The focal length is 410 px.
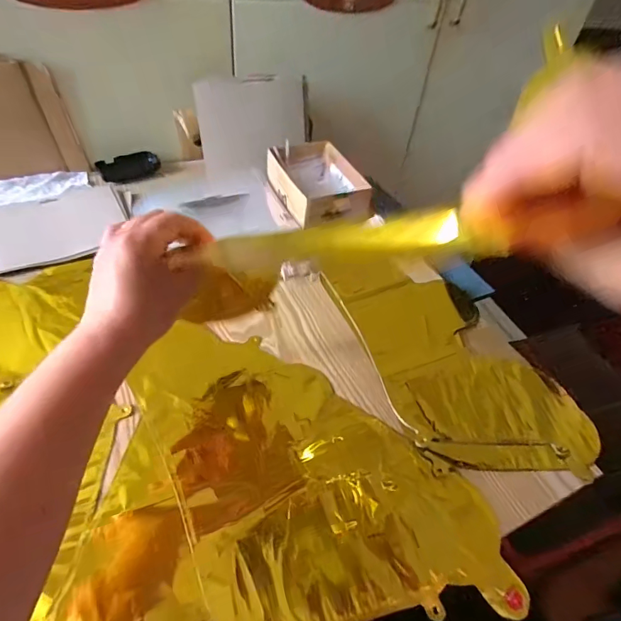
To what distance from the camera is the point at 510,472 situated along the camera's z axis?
43.5 cm

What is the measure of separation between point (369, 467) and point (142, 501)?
0.722 feet

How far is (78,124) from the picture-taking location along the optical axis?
734 mm

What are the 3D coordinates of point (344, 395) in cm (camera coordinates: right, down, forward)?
(4.0, 9.9, 48.3)

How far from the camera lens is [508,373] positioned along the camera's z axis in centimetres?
50.9

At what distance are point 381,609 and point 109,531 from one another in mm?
242

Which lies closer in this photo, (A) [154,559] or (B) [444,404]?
(A) [154,559]

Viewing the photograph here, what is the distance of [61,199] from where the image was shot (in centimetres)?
68.2

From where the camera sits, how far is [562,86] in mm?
131

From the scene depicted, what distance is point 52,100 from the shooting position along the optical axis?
697 millimetres

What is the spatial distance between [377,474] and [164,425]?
0.228m

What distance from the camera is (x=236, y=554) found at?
0.356 m

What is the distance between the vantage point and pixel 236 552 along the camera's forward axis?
14.06 inches

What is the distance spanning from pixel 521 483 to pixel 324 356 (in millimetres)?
252

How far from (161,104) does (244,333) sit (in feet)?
1.673

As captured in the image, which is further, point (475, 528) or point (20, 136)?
point (20, 136)

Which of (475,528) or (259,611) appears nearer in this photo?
(259,611)

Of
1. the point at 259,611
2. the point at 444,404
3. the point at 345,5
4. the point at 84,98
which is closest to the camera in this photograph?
the point at 259,611

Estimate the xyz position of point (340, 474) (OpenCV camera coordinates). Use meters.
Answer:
(0.030, 0.166, 0.420)

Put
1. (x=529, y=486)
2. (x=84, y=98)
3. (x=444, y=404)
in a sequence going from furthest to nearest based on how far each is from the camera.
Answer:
1. (x=84, y=98)
2. (x=444, y=404)
3. (x=529, y=486)

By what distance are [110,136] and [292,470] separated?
27.24 inches

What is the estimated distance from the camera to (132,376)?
1.545 feet

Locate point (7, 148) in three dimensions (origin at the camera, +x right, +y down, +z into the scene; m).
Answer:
(-0.536, -0.286, 0.730)
